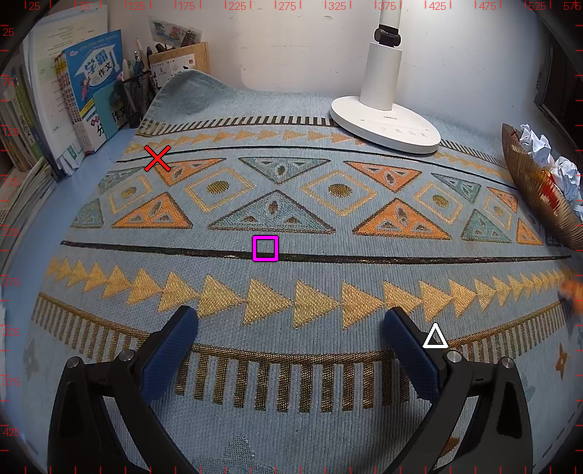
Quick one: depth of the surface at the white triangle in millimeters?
105 mm
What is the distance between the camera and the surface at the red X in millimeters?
214 mm
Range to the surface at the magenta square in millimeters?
142 mm
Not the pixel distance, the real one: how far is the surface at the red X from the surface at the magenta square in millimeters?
186 mm
